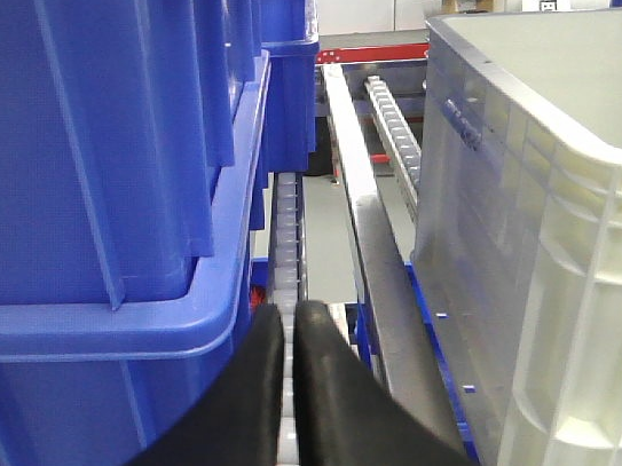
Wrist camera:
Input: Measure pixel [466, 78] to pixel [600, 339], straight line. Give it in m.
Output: 0.168
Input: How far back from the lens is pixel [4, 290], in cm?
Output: 22.1
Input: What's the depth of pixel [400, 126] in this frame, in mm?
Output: 941
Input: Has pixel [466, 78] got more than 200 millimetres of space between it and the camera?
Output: Yes
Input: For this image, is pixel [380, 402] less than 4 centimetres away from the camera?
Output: No
